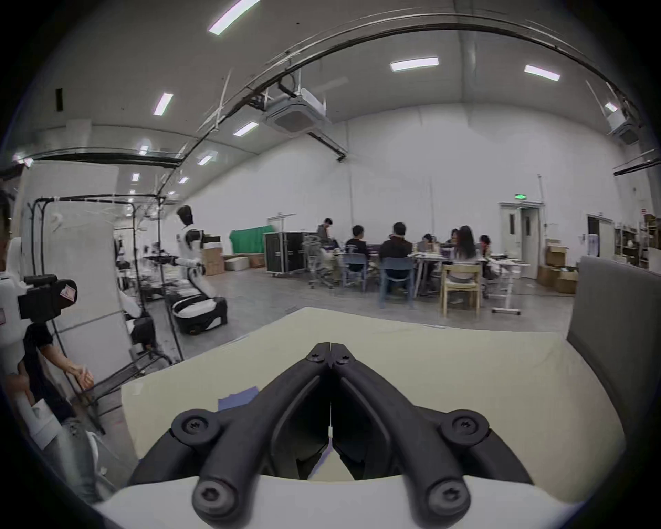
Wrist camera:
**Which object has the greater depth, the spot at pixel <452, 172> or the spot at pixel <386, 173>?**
the spot at pixel <386, 173>

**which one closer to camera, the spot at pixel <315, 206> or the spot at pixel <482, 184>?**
the spot at pixel <482, 184>

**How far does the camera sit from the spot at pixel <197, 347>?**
1.67 m

